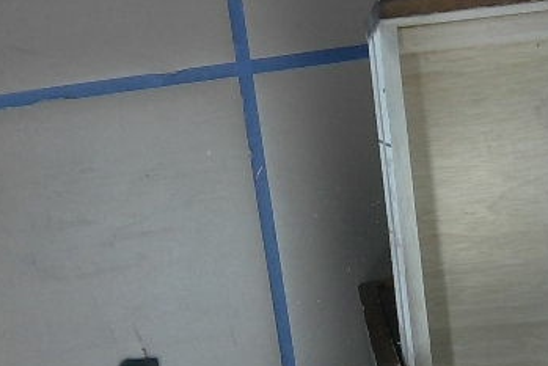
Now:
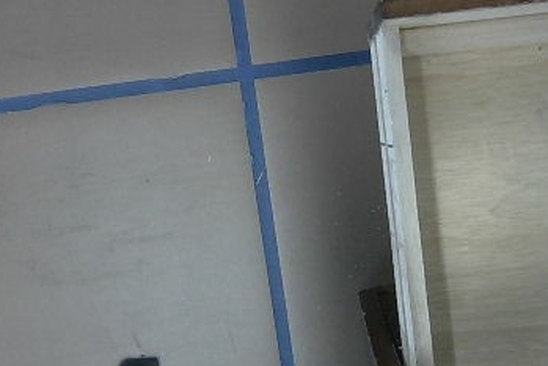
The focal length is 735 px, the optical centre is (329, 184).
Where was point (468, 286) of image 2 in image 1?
[466, 282]
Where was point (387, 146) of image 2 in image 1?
[385, 145]
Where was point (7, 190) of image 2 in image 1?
[6, 186]
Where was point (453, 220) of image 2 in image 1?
[451, 217]
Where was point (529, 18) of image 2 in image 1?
[527, 16]
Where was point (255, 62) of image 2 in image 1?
[253, 56]
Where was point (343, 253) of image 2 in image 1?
[342, 247]
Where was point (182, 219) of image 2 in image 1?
[182, 213]
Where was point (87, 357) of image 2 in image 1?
[88, 351]
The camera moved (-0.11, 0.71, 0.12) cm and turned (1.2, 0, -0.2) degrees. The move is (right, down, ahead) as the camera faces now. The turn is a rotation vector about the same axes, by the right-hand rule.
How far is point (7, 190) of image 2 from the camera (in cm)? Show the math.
In image 1: (6, 186)
Lens distortion: small
Corrected for the turn = (6, 186) rotated by (-1.2, 0, 0.2) degrees = (6, 200)
Shift in y = 200 - 190 = 10 px
Pixels from centre = 200 - 184 = 16 px
Depth = (focal length · move down - pixels from centre · move ahead) / shift = (735 · 0.71 - 16 · 0.12) / 10 = (521.85 - 1.92) / 10 = 519.93 / 10 = 52.0 cm
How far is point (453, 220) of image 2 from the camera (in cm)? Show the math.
In image 1: (451, 217)
Lens distortion: small
Corrected for the turn = (451, 217) rotated by (-1.2, 0, 0.2) degrees = (451, 233)
Shift in y = 233 - 220 = 13 px
Pixels from centre = 233 - 184 = 49 px
Depth = (focal length · move down - pixels from centre · move ahead) / shift = (735 · 0.71 - 49 · 0.12) / 13 = (521.85 - 5.88) / 13 = 515.97 / 13 = 39.7 cm
